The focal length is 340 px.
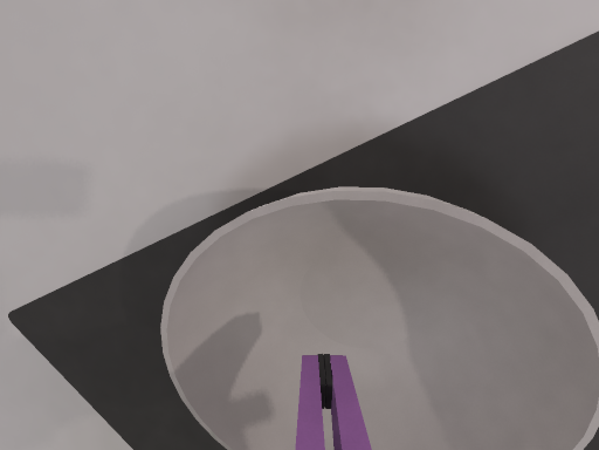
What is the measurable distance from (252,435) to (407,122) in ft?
0.604

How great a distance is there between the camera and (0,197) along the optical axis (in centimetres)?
22.5

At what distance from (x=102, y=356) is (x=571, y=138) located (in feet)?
1.109

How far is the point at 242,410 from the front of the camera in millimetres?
192

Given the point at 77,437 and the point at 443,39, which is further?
the point at 77,437

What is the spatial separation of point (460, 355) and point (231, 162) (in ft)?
0.532

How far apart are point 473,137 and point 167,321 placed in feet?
0.516

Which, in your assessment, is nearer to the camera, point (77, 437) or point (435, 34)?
point (435, 34)

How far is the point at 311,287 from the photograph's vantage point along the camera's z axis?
0.198m

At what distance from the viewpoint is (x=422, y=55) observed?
142 millimetres

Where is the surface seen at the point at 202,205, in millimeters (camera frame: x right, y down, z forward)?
(-56, -11, 195)

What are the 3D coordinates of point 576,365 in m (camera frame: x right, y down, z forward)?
(0.104, 0.053, 0.127)

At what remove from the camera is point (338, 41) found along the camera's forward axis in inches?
5.74

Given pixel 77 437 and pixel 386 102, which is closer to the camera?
pixel 386 102

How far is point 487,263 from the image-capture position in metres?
0.147

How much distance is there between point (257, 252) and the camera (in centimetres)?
17.3

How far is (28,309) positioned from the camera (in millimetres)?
269
